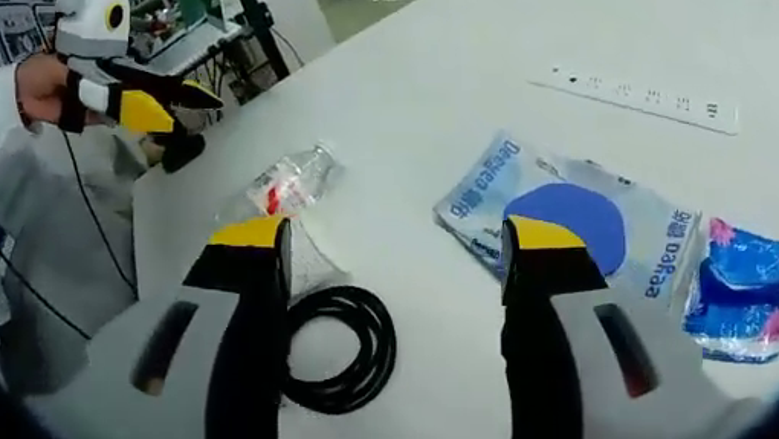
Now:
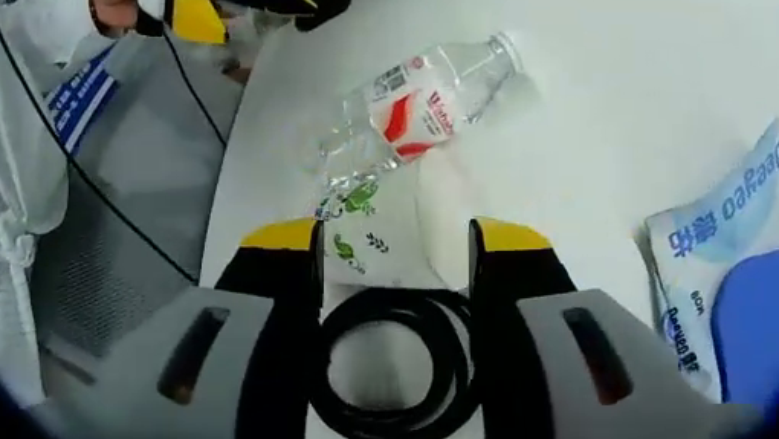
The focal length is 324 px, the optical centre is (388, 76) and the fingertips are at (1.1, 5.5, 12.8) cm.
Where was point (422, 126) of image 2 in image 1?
[287, 203]
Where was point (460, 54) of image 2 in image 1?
[299, 159]
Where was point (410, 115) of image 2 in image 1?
[279, 196]
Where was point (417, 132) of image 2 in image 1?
[285, 207]
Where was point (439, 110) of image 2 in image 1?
[295, 191]
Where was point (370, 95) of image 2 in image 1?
[251, 192]
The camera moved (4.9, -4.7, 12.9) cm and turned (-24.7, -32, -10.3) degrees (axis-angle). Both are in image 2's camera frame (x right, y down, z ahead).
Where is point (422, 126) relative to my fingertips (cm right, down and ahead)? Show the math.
Same point in image 1: (287, 203)
Lens distortion: too large to triangulate
Estimated depth ≈ 19.3 cm
Right of the camera = (x − centre x) × depth ÷ focal length = (422 − 388) × 19.3 ÷ 324 = 2.0 cm
Down from the camera = (y − centre y) × depth ÷ focal length = (126 − 76) × 19.3 ÷ 324 = 3.0 cm
Offset = (right, down, depth) − fingertips = (2.0, 3.0, 19.3) − (1.1, 5.5, 12.8) = (0.9, -2.5, 6.5) cm
Between the fingers? no
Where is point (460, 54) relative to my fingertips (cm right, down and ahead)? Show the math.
Same point in image 1: (299, 159)
Lens distortion: too large to triangulate
Estimated depth ≈ 20.5 cm
Right of the camera = (x − centre x) × depth ÷ focal length = (460 − 388) × 20.5 ÷ 324 = 4.6 cm
Down from the camera = (y − centre y) × depth ÷ focal length = (54 − 76) × 20.5 ÷ 324 = -1.4 cm
Offset = (right, down, depth) − fingertips = (4.6, -1.4, 20.5) − (1.1, 5.5, 12.8) = (3.5, -6.9, 7.7) cm
Between the fingers? no
